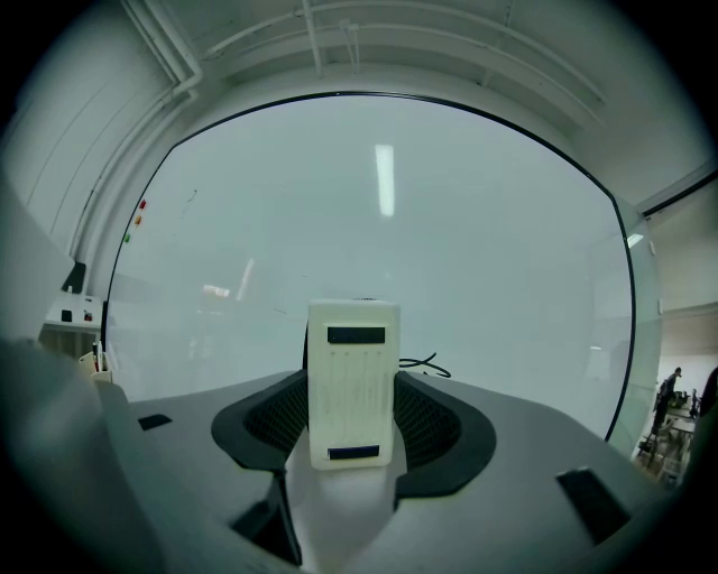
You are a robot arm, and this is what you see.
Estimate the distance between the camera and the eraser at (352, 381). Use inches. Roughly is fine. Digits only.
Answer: 3
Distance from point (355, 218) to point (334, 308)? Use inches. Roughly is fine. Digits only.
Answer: 5
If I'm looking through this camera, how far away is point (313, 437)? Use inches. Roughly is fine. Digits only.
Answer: 3
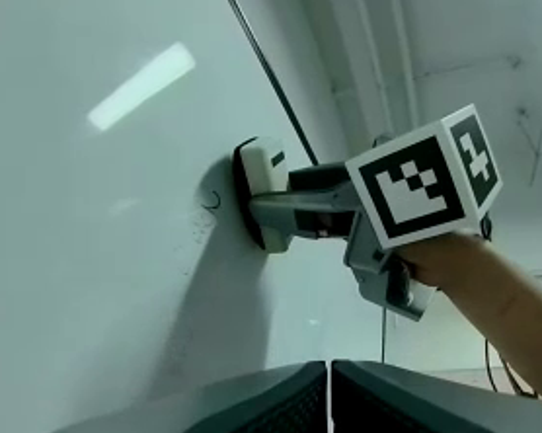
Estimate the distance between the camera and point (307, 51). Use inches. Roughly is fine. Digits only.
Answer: 68
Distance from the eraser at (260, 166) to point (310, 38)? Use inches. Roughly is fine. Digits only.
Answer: 77
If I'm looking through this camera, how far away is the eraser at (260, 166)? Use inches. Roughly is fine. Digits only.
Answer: 10
